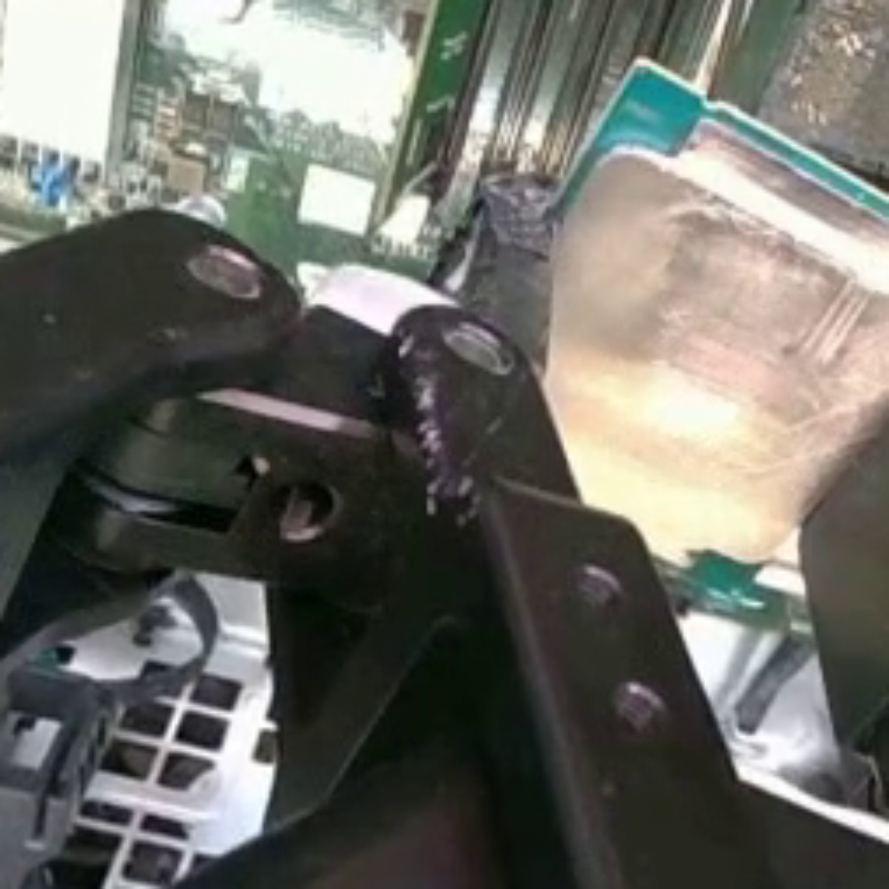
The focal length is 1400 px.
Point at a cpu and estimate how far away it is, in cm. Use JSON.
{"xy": [736, 320], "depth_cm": 14.3}
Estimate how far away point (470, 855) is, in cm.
7.2
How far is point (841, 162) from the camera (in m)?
0.255
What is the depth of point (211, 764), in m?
0.323
